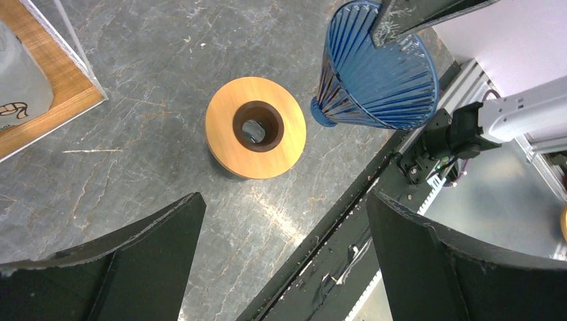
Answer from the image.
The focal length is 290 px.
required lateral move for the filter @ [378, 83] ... Right.
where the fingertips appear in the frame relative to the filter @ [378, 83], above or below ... Below.
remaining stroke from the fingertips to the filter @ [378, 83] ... 4.3 in.
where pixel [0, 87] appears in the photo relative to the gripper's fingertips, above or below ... Above.
